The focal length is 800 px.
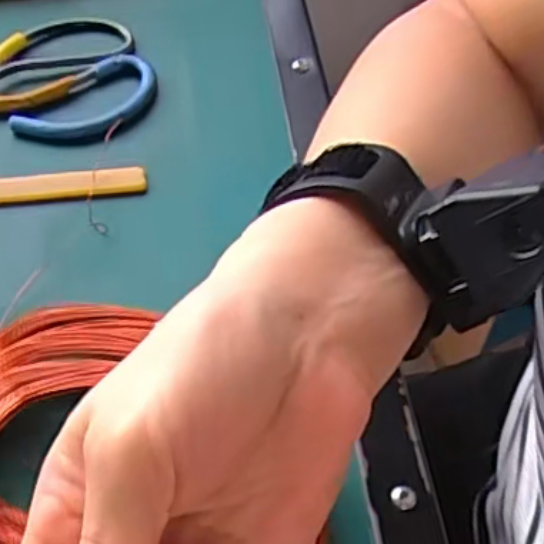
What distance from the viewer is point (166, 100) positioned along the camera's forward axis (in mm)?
501

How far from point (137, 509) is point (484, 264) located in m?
0.107

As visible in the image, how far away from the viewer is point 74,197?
17.40 inches

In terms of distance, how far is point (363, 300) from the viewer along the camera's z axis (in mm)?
218

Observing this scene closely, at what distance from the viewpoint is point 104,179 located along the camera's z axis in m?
0.443

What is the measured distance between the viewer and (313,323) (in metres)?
0.208

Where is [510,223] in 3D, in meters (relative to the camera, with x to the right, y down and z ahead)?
(0.059, -0.012, 0.206)

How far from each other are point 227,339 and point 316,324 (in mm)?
27

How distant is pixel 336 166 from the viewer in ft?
0.800

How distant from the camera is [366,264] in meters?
0.228

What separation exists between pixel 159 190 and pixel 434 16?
181 millimetres

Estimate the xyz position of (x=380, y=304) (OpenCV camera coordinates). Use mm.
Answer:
(29, 9, 222)

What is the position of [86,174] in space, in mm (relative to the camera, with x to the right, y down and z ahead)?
(-105, -54, 441)

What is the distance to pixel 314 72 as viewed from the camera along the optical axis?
511 millimetres

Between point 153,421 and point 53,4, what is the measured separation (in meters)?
0.453

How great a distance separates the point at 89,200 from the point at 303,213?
9.21 inches

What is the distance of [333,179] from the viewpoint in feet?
0.786

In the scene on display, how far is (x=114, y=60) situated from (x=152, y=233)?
0.145m
